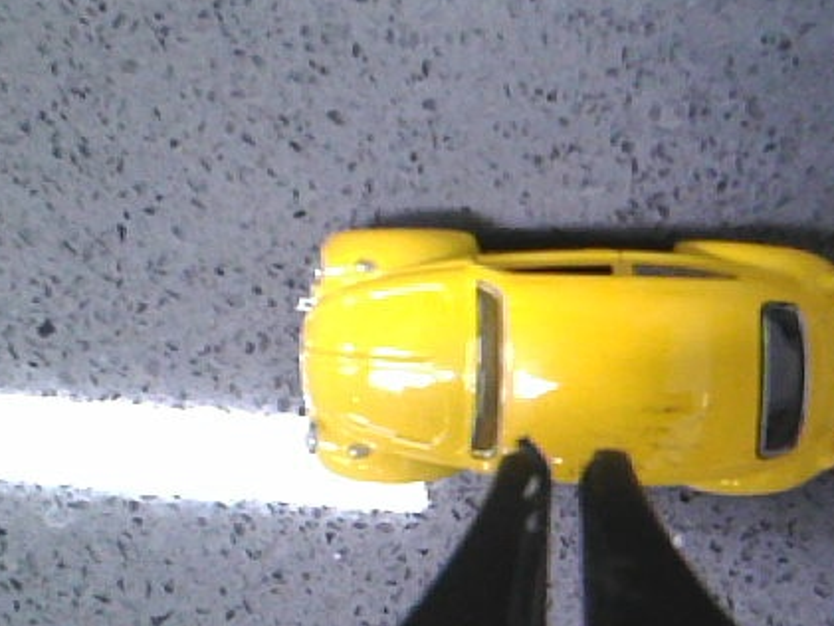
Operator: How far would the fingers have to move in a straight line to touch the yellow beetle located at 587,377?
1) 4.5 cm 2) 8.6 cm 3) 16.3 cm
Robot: 1
